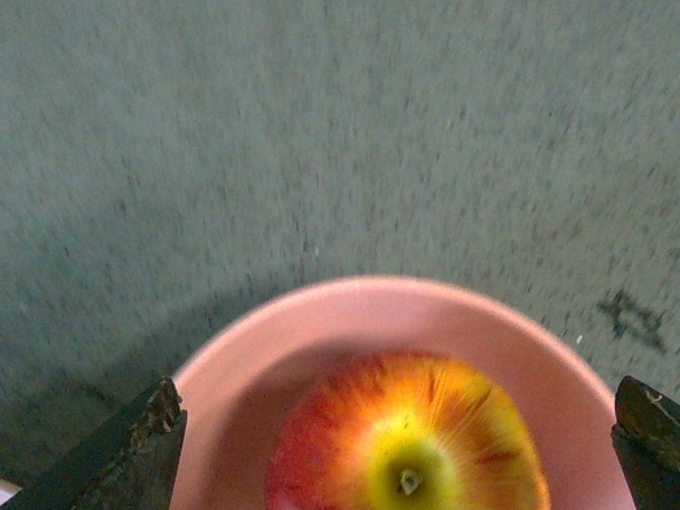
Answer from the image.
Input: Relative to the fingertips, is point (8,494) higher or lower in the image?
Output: lower
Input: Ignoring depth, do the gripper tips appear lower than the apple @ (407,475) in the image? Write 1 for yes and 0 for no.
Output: 0
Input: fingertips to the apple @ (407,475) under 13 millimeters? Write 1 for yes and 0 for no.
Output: 0
